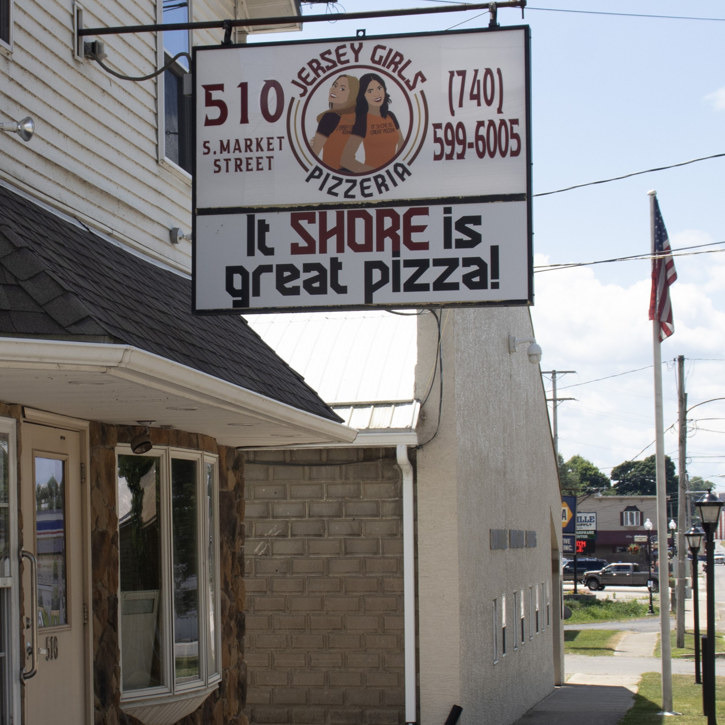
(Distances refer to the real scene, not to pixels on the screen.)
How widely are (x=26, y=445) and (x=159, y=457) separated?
5.47ft

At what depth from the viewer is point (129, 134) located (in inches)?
362

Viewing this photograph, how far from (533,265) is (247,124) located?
1.73 meters

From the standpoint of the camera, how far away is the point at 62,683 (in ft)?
23.9

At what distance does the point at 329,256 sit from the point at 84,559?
7.83ft

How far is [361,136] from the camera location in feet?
22.8

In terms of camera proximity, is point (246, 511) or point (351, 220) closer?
point (351, 220)

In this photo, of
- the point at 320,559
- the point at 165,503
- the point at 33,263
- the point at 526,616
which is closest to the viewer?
the point at 33,263

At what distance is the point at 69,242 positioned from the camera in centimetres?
716

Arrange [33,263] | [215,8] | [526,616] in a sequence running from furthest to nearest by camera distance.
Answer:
[526,616] > [215,8] > [33,263]

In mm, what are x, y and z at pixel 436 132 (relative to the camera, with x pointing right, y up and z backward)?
(388, 1223, -6934)

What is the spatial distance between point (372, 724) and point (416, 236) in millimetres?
8553

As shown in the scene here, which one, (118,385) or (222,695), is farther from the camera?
(222,695)

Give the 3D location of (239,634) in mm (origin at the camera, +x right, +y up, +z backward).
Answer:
(-986, -2181, -10289)

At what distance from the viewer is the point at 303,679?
46.6 ft

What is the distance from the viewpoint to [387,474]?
14.4 meters

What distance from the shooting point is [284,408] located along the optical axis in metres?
8.18

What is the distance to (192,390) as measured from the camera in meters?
6.36

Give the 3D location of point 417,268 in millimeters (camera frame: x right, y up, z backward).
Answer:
(286, 492, -6798)

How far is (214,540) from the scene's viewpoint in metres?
9.44

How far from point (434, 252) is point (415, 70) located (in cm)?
101

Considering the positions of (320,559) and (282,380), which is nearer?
(282,380)

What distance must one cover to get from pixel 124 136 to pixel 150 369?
393cm
